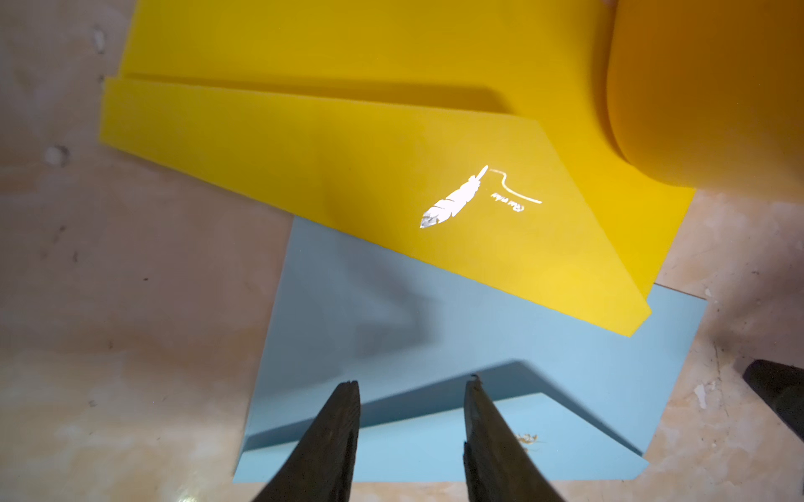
(1) Could you estimate how far the yellow envelope seen at column 465, row 65 is from the fingertips of the gripper? In inches, please. Return JSON.
Solution: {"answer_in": 4.3}
(2) In this wrist-cam shot, is the light blue envelope seen at column 378, row 319 right of the fingers? Return JSON.
Solution: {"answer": false}
(3) Would the light blue envelope seen at column 378, row 319 remain out ahead of the end effector after it moves 2 in forward? Return JSON.
Solution: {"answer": false}
(4) Please tell me how far I should go up or down in the gripper frame to center on the light blue envelope seen at column 378, row 319. In inches, please. Return JSON. Count down as positive.
Solution: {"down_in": -0.6}
